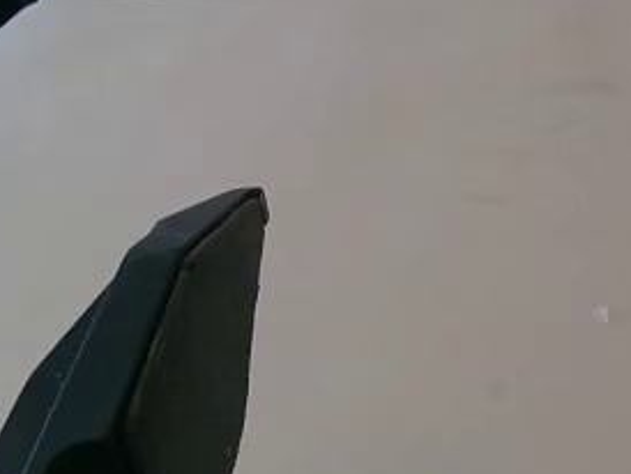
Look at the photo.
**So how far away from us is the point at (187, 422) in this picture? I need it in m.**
0.098

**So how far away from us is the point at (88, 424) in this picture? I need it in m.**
0.083

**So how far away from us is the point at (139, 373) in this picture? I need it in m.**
0.089

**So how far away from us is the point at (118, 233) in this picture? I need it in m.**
0.275

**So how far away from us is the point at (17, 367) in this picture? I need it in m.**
0.235

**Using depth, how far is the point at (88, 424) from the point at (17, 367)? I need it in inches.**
6.3

